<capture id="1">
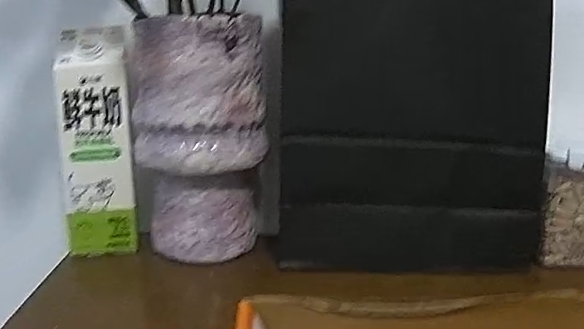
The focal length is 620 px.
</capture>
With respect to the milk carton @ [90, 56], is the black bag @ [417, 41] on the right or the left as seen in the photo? right
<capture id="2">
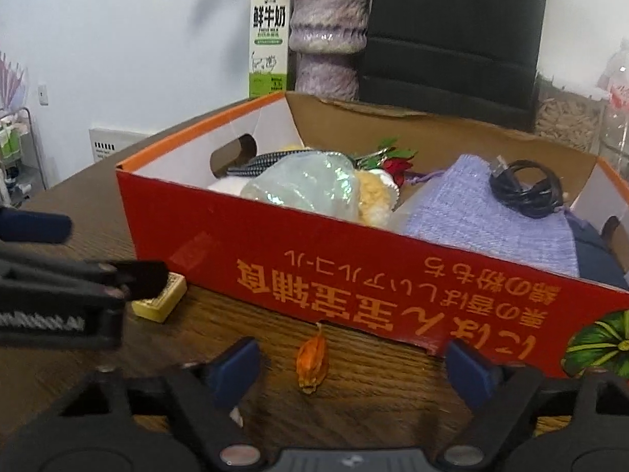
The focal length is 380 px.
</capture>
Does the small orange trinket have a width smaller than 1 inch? yes
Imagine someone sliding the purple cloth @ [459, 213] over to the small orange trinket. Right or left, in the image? left
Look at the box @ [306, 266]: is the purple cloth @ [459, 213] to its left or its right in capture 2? right
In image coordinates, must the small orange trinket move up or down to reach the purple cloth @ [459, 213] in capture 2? up
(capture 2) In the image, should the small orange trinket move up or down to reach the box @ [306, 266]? up
